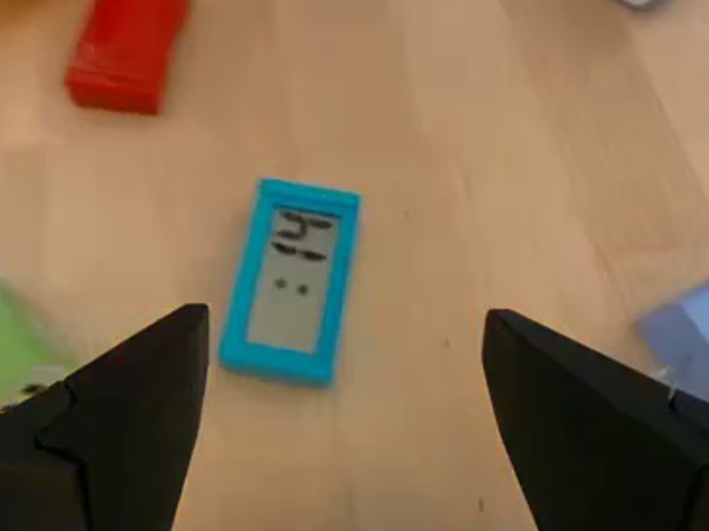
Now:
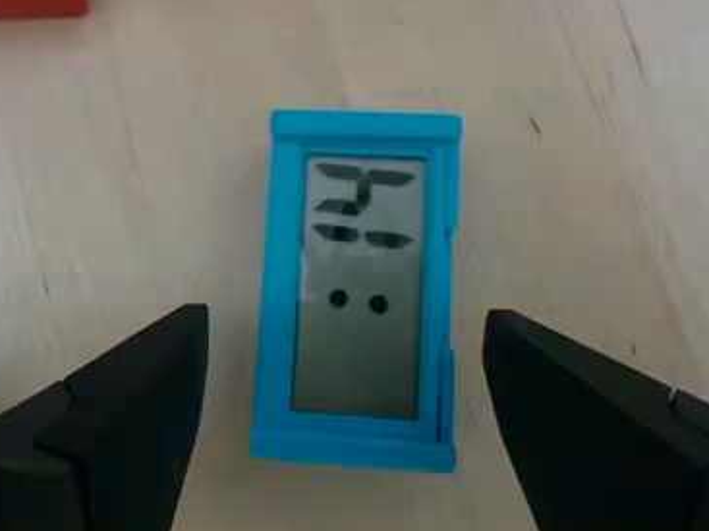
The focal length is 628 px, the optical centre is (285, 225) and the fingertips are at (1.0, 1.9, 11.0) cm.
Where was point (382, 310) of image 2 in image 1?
[304, 293]
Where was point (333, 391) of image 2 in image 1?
[269, 333]
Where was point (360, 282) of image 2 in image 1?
[294, 277]
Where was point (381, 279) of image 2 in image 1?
[306, 276]
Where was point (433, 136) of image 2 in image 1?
[345, 203]
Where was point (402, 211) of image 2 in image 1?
[323, 242]
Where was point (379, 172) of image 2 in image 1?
[313, 220]
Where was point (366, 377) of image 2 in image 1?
[288, 328]
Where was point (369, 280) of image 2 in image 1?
[300, 276]
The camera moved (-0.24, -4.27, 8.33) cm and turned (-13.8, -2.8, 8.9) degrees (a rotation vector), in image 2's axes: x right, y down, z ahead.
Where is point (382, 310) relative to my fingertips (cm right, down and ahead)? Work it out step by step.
Same point in image 1: (304, 293)
Lens distortion: small
Corrected for the turn = (304, 293) rotated by (13.8, 2.8, -8.9) degrees = (333, 135)
Disparity in y = 135 − 310 = -175 px
Pixels from centre = 135 − 225 = -90 px
Depth = (focal length × move down − pixels from centre × move ahead) ÷ disparity = (628 × (-4.27) − (-90) × 8.33) ÷ (-175) = (-2681.56 − (-749.7)) ÷ (-175) = -1931.86 ÷ (-175) = 11.0 cm
Right of the camera = (x − centre x) × depth ÷ focal length = (382 − 285) × 11.0 ÷ 628 = 1.7 cm
Down from the camera = (y − centre y) × depth ÷ focal length = (310 − 225) × 11.0 ÷ 628 = 1.5 cm
Offset = (right, down, depth) − fingertips = (1.7, 1.5, 11.0) − (1.0, 1.9, 11.0) = (0.7, -0.4, 0.0) cm
Between the fingers? yes
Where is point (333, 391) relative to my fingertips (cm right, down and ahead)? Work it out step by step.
Same point in image 1: (269, 333)
Lens distortion: small
Corrected for the turn = (269, 333) rotated by (13.8, 2.8, -8.9) degrees = (305, 180)
Disparity in y = 180 − 391 = -211 px
Pixels from centre = 180 − 225 = -45 px
Depth = (focal length × move down − pixels from centre × move ahead) ÷ disparity = (628 × (-4.27) − (-45) × 8.33) ÷ (-211) = (-2681.56 − (-374.85)) ÷ (-211) = -2306.71 ÷ (-211) = 10.9 cm
Right of the camera = (x − centre x) × depth ÷ focal length = (333 − 285) × 10.9 ÷ 628 = 0.8 cm
Down from the camera = (y − centre y) × depth ÷ focal length = (391 − 225) × 10.9 ÷ 628 = 2.9 cm
Offset = (right, down, depth) − fingertips = (0.8, 2.9, 10.9) − (1.0, 1.9, 11.0) = (-0.2, 1.0, -0.1) cm
Between the fingers? yes
